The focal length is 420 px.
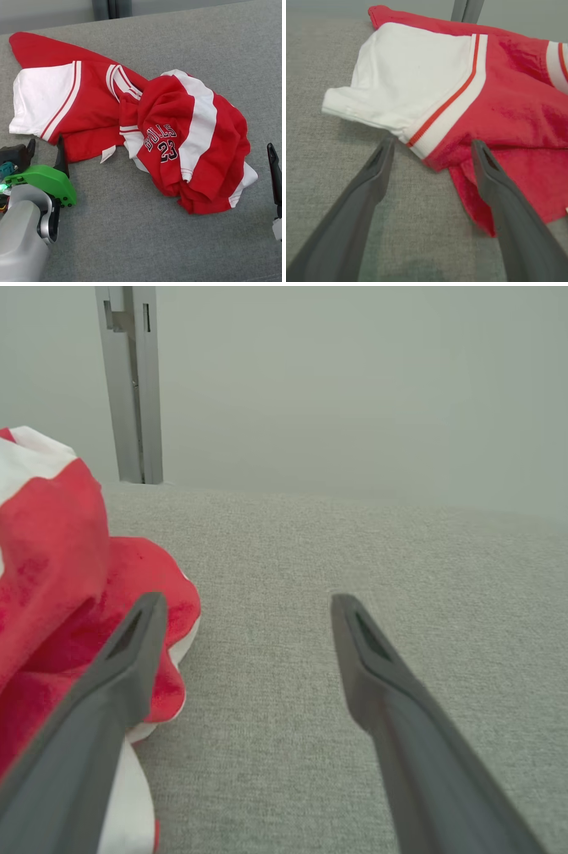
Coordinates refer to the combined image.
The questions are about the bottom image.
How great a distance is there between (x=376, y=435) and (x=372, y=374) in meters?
0.093

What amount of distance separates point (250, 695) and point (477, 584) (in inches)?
7.65

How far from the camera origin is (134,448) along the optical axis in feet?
2.182

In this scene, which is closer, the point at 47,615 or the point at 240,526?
the point at 47,615

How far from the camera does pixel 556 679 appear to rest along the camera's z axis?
24.5 cm

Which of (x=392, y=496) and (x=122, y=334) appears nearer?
(x=122, y=334)

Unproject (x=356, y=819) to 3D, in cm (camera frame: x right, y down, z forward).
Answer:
(2.8, 9.7, 16.5)

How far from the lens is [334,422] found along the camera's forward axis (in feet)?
2.196

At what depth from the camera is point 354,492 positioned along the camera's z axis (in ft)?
2.438

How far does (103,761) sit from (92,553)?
0.091 metres

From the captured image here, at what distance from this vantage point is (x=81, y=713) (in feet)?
0.221

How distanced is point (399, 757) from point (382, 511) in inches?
14.23

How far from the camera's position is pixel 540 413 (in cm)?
69.2

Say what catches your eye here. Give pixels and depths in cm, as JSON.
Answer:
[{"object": "grey post", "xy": [128, 369], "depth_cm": 59.5}]

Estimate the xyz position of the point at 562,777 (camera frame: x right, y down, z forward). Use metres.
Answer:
(0.122, 0.092, 0.195)

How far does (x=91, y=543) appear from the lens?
14.3 cm

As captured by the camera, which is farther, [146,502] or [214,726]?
[146,502]

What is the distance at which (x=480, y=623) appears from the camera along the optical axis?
274mm
